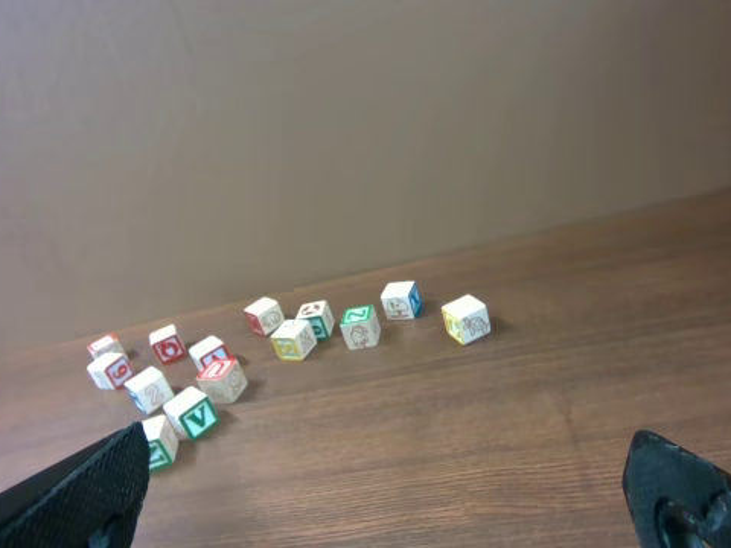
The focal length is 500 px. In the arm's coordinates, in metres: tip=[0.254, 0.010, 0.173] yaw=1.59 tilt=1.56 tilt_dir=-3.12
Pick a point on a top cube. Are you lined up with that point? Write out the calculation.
Top cube: at (399, 296)
Where the gripper would land if lowered straight down: below the picture
Gap right in the picture ≈ -0.032 m
Gap up in the picture ≈ 0.369 m
Picture right, in the arm's axes = (cos(yaw), sin(yaw)) = (cos(1.59), sin(1.59)) = (-0.019, 1.000)
Picture up, in the arm's axes = (-sin(yaw), cos(yaw)) = (-1.000, -0.019)
Move = gap right × picture right + gap up × picture up = -0.032 × (-0.019, 1.000) + 0.369 × (-1.000, -0.019) = (-0.368, -0.039) m
Goal = tip + move = (0.254, 0.010) + (-0.368, -0.039) = (-0.114, -0.029) m
Length of the move = √((-0.368)² + (-0.039)²) = 0.370 m
Lined up (within 0.02 m)? 0.370 ≥ 0.02, so no
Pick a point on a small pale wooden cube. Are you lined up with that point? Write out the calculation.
Small pale wooden cube: at (150, 388)
Where the gripper would land if lowered straight down: below the picture
Gap right in the picture ≈ -0.283 m
Gap up in the picture ≈ 0.307 m
Picture right, in the arm's axes = (cos(yaw), sin(yaw)) = (cos(1.59), sin(1.59)) = (-0.019, 1.000)
Picture up, in the arm's axes = (-sin(yaw), cos(yaw)) = (-1.000, -0.019)
Move = gap right × picture right + gap up × picture up = -0.283 × (-0.019, 1.000) + 0.307 × (-1.000, -0.019) = (-0.302, -0.289) m
Goal = tip + move = (0.254, 0.010) + (-0.302, -0.289) = (-0.048, -0.279) m
Length of the move = √((-0.302)² + (-0.289)²) = 0.418 m
Lined up (within 0.02 m)? 0.418 ≥ 0.02, so no
